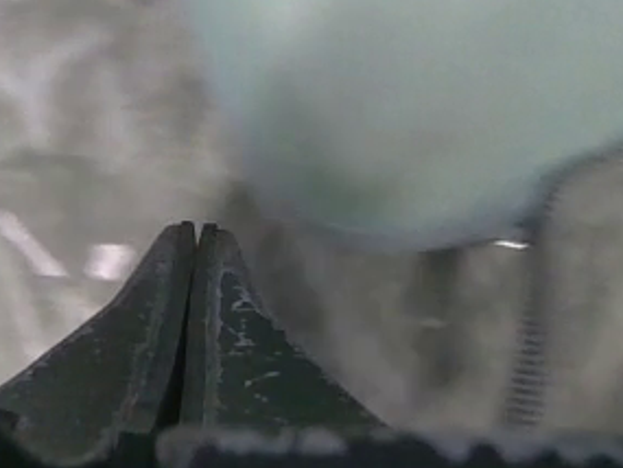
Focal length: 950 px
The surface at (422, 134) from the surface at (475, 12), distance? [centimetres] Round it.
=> Roughly 2 centimetres
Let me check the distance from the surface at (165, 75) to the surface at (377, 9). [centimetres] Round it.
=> Roughly 6 centimetres
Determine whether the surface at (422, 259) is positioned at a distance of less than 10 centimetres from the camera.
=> No
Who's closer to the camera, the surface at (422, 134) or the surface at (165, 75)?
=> The surface at (422, 134)
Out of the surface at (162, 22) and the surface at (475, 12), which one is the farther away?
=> The surface at (162, 22)
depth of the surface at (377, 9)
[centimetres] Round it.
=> Roughly 13 centimetres
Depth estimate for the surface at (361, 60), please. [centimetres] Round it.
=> Roughly 13 centimetres
